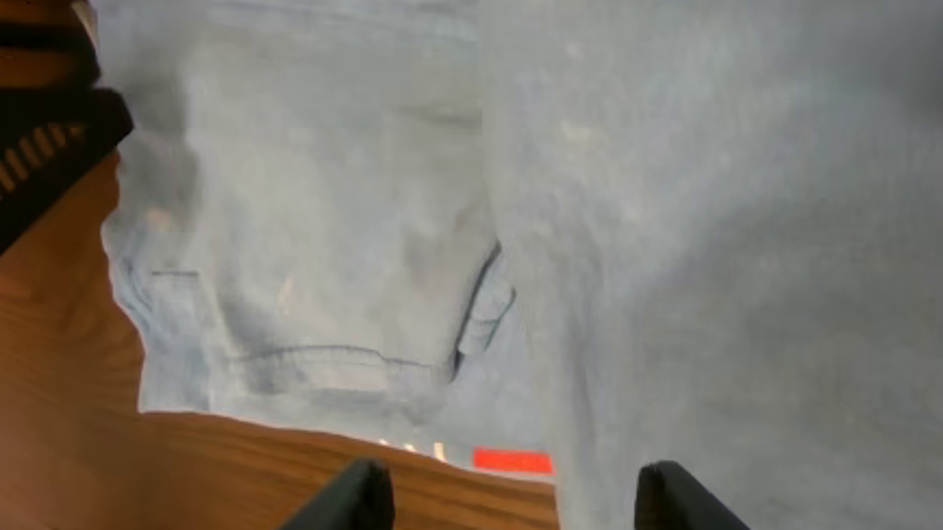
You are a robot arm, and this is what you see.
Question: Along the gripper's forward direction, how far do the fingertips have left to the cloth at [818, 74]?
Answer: Roughly 90 millimeters ahead of the tips.

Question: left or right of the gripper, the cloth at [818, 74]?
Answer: Easy: right.

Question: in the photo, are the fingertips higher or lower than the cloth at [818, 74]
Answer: In the photo, the fingertips appear lower than the cloth at [818, 74].

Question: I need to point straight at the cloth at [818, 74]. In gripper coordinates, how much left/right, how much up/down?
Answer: Move 70 millimeters to the right and 38 millimeters up.

